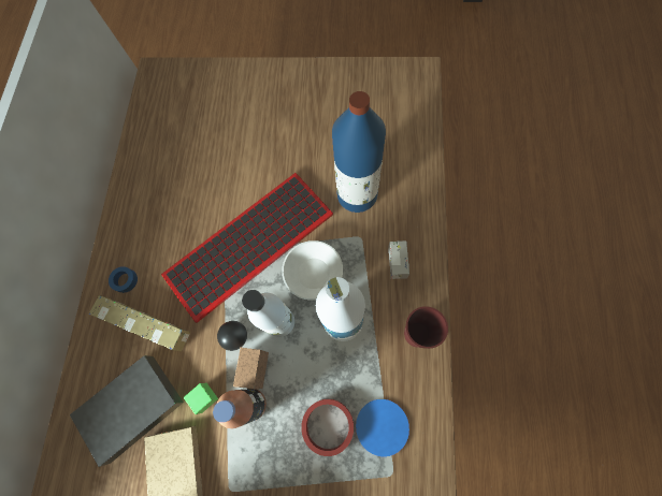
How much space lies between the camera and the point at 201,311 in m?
0.80

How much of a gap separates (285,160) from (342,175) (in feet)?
0.76

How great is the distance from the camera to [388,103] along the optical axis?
945 mm

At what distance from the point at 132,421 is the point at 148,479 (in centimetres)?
10.2

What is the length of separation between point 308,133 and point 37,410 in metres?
0.80

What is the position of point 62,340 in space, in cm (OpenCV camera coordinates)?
(-56.6, 19.5, 84.4)

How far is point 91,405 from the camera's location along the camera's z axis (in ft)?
2.40

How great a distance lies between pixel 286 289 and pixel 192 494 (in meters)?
0.39

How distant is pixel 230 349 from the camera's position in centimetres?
74.8

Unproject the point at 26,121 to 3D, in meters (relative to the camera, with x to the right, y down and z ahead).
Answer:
(-0.559, -0.233, 0.731)

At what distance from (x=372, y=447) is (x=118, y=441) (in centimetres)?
45.1

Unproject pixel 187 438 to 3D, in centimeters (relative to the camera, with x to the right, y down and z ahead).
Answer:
(-25.7, 34.1, 71.8)

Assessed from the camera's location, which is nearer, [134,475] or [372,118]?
[372,118]

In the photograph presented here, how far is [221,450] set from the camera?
73.2cm

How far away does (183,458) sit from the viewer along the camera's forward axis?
0.71m

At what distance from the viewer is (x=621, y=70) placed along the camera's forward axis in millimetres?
1932

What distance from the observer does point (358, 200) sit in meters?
0.80

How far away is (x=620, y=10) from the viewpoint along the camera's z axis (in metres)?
2.04

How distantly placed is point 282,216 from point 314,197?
81mm

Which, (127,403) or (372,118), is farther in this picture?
(127,403)
